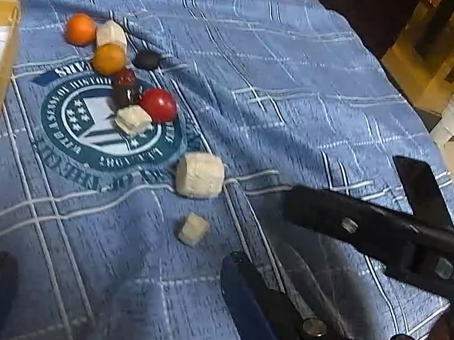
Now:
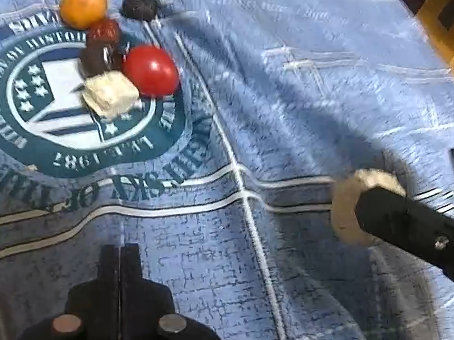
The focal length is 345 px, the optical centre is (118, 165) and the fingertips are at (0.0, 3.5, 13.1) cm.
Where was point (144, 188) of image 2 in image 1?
[160, 177]
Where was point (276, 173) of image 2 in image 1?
[243, 169]
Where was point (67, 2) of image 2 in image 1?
[97, 57]
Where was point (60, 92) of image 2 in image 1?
[98, 119]
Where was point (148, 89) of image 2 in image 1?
[157, 117]
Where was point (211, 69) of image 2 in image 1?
[197, 104]
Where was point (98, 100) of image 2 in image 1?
[127, 123]
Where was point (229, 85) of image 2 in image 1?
[210, 114]
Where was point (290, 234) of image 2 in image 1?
[255, 207]
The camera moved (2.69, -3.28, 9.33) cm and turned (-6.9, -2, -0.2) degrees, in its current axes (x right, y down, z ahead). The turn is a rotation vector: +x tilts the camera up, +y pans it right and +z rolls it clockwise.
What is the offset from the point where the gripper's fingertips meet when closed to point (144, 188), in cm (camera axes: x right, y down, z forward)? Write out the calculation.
Same point in image 1: (160, 177)
Lens distortion: small
With the camera's turn undone = (160, 177) rotated by (6.9, 2, 0.2) degrees = (172, 135)
Shift in y = 135 - 188 = -53 px
Pixels from centre = 135 - 165 = -30 px
Depth = (focal length * move down - pixels from centre * move ahead) / shift = (345 * (-3.28) - (-30) * 9.33) / (-53) = (-1131.6 - (-279.9)) / (-53) = -851.7 / (-53) = 16.1 cm
Right of the camera = (x - centre x) * depth / focal length = (144 - 118) * 16.1 / 345 = 1.2 cm
Down from the camera = (y - centre y) * depth / focal length = (188 - 165) * 16.1 / 345 = 1.1 cm
From the fingertips = (right, down, depth) - fingertips = (1.2, 1.1, 16.1) - (0.0, 3.5, 13.1) = (1.2, -2.4, 3.0) cm
Between the fingers? no
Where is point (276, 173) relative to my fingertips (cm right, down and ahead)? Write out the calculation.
Same point in image 1: (243, 169)
Lens distortion: large, but it has little effect on this depth
With the camera's turn undone = (243, 169) rotated by (6.9, 2, 0.2) degrees = (258, 128)
Shift in y = 128 - 173 = -45 px
Pixels from centre = 128 - 165 = -37 px
Depth = (focal length * move down - pixels from centre * move ahead) / shift = (345 * (-3.28) - (-37) * 9.33) / (-45) = (-1131.6 - (-345.21)) / (-45) = -786.39 / (-45) = 17.5 cm
Right of the camera ≈ 8.6 cm
Down from the camera ≈ 0.4 cm
From the fingertips = (right, down, depth) - fingertips = (8.6, 0.4, 17.5) - (0.0, 3.5, 13.1) = (8.6, -3.1, 4.4) cm
Between the fingers? no
